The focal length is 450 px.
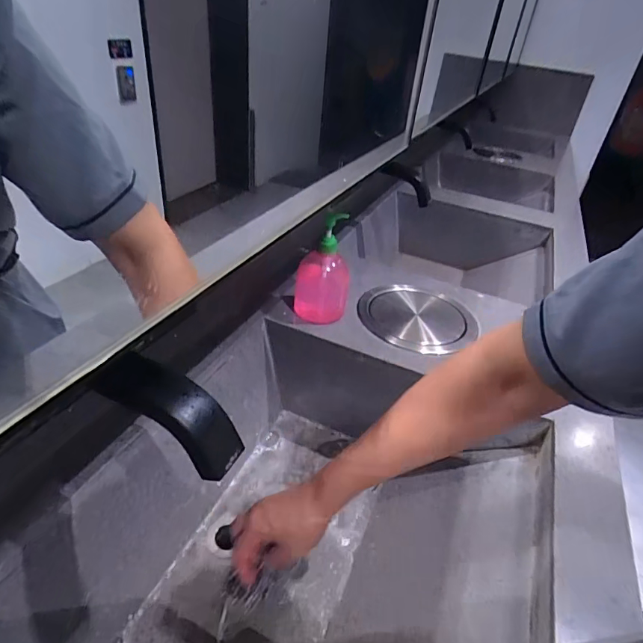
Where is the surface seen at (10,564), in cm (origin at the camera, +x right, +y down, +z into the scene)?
(-27.3, 21.3, 39.4)

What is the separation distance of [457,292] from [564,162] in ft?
5.55

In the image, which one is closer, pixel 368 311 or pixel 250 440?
pixel 250 440

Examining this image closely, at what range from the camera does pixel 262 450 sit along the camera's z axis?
2.429 feet

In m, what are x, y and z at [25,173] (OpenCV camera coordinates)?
(-0.280, -0.139, 0.423)

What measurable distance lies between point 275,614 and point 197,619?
0.09 meters

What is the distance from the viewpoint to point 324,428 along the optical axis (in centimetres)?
79.3

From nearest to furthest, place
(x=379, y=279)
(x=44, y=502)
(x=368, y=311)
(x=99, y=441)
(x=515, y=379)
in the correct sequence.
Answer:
(x=515, y=379)
(x=44, y=502)
(x=99, y=441)
(x=368, y=311)
(x=379, y=279)

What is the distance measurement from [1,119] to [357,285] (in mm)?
554

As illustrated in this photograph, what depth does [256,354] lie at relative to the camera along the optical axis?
73.8 centimetres

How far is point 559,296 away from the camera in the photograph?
32.5 centimetres

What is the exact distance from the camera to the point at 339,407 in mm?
752

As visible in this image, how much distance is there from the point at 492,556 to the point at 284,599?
0.26 metres

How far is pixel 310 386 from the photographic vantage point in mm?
765

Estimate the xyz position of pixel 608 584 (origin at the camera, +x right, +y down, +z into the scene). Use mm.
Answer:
(272, 248, 424)

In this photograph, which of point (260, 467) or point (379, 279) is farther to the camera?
point (379, 279)

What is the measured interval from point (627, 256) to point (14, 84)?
491 mm

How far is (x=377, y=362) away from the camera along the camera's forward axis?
0.68 meters

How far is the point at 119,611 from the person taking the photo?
1.656ft

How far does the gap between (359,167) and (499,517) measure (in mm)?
1410

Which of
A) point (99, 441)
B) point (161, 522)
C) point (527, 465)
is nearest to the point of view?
point (99, 441)

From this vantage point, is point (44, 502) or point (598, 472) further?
point (598, 472)

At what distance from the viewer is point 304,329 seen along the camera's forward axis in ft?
2.34
